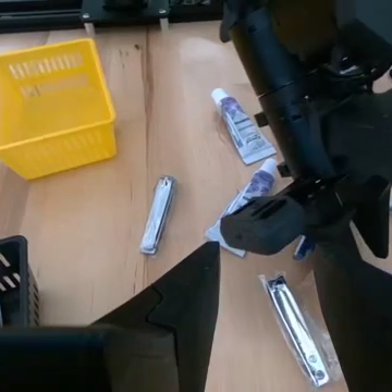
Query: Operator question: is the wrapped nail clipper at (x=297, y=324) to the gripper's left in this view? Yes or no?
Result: no
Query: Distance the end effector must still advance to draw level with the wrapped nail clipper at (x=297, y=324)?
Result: 113 mm
